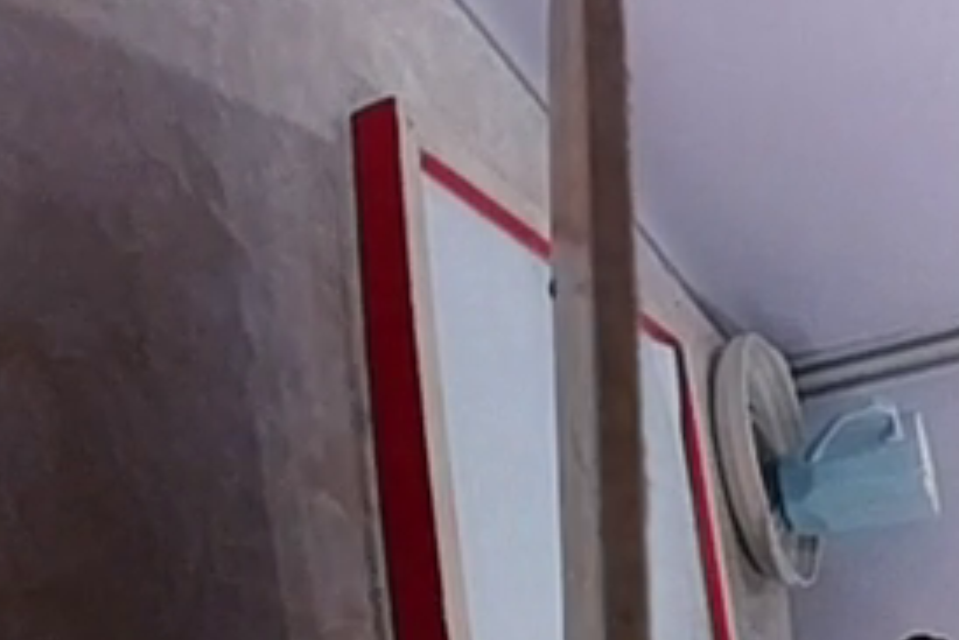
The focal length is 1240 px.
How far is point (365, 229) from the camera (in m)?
0.432
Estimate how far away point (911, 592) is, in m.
0.968
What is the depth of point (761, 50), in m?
0.676
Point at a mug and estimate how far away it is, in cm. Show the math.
Pixel: (862, 477)
Opposite edges: (844, 415), (863, 529)
Size in the image = √((863 - 844)² + (529 - 415)²) = 116 px
Real size ≈ 8.6 cm
Depth = focal length · real size / size in the image = 1240 · 8.6 / 116 = 91.9 cm
